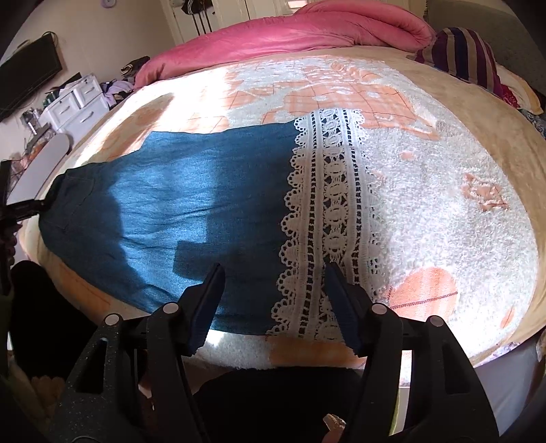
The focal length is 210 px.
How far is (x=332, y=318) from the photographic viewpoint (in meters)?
0.101

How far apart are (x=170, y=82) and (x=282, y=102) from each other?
0.619m

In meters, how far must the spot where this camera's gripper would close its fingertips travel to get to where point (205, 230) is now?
0.067

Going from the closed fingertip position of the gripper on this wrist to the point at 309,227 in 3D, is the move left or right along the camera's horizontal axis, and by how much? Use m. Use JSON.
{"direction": "right", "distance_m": 0.022}

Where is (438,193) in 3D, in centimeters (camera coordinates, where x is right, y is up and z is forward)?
(14.6, 2.1, 14.2)

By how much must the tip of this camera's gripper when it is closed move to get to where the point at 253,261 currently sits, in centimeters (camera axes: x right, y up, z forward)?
(-1.4, 0.7, 0.6)

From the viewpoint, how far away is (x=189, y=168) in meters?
0.213

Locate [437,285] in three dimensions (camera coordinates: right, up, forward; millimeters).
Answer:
(113, -47, 105)

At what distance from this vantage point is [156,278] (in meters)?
0.143

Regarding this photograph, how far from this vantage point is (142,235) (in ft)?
0.555

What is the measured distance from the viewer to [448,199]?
137mm

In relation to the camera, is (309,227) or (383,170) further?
(383,170)

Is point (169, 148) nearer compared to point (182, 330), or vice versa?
point (182, 330)

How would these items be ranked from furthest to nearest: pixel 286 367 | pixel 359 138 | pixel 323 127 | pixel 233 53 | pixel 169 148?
pixel 233 53 → pixel 169 148 → pixel 323 127 → pixel 359 138 → pixel 286 367

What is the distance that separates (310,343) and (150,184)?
225 millimetres

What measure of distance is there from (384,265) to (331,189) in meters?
0.063

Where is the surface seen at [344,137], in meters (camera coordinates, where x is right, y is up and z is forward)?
(0.062, 0.069, 0.166)

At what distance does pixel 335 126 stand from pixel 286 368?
0.669ft

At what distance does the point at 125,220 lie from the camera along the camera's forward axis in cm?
18.5

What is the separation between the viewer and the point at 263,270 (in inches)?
5.11

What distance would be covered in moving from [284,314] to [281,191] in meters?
0.090

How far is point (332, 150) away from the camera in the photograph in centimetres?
16.2

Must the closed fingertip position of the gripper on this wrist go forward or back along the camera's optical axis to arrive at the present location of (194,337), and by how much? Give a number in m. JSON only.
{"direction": "back", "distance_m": 0.066}

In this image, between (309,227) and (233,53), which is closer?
(309,227)

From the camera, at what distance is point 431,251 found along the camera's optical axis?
0.385 feet

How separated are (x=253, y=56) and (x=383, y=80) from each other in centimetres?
60.9

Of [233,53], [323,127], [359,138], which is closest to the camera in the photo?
[359,138]
